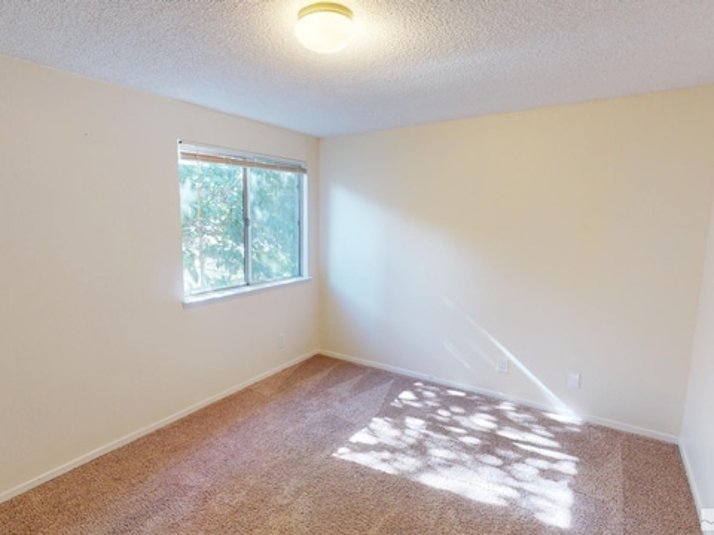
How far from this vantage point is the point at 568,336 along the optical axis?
3.00 metres

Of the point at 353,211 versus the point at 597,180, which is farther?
the point at 353,211

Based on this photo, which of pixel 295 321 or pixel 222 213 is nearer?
pixel 222 213

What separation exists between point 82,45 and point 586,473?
3.34m

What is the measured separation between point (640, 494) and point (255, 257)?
2.89 m

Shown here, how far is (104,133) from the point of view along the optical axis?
220cm

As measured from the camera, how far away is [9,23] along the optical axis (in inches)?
57.2

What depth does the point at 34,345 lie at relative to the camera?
196 cm

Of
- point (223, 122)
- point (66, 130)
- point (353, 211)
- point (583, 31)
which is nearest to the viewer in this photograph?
point (583, 31)

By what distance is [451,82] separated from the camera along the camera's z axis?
230 cm

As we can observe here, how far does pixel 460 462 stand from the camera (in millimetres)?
2430

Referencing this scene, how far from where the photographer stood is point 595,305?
114 inches

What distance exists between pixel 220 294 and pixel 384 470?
1672mm

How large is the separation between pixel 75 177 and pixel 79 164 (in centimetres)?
8

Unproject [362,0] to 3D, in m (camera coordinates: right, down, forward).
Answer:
(0.01, -0.93, 1.42)

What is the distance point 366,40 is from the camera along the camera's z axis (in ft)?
5.69

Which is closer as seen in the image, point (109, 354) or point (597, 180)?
point (109, 354)

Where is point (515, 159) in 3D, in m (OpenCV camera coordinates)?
(1.12, -0.78, 3.04)

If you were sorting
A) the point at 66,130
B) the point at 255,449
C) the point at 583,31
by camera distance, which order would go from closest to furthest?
the point at 583,31 < the point at 66,130 < the point at 255,449

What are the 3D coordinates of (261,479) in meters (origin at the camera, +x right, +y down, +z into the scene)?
(-0.53, 1.15, 2.16)

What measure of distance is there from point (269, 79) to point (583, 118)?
6.71 feet

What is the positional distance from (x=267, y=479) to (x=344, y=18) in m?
2.21

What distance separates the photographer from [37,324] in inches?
77.6
